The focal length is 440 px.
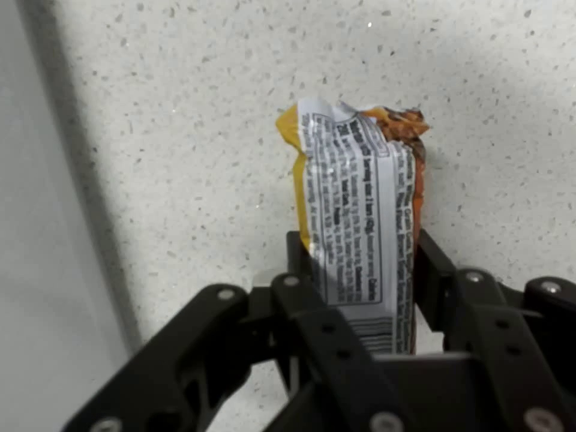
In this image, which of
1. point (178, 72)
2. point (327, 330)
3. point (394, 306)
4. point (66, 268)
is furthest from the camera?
point (66, 268)

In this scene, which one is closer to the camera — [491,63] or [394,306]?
[394,306]

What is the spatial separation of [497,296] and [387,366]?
0.139ft

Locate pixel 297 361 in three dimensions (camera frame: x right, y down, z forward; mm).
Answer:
(2, 34, 102)

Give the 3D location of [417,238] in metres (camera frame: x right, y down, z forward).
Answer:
(0.043, 0.008, 0.148)

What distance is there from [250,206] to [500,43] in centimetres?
12.5

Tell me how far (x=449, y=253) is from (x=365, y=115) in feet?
0.324

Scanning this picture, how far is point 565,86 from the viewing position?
0.188 m

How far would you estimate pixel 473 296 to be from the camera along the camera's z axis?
0.376 ft

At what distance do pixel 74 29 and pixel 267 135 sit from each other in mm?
87

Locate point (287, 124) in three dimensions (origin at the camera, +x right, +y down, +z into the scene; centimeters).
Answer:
(0.0, -3.1, 14.8)

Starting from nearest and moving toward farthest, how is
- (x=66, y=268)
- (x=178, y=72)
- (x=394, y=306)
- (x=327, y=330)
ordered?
1. (x=327, y=330)
2. (x=394, y=306)
3. (x=178, y=72)
4. (x=66, y=268)

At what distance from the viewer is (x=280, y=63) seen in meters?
0.178

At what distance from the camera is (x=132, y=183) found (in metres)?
0.192

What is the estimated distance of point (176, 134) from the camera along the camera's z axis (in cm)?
18.6

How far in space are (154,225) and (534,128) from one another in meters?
0.174

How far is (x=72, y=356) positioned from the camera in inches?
8.49

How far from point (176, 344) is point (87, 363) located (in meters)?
0.147

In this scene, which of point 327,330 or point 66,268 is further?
point 66,268

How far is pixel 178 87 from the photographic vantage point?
179 mm

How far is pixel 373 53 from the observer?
179mm

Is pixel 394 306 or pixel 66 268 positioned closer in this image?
pixel 394 306

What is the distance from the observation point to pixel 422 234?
0.533ft
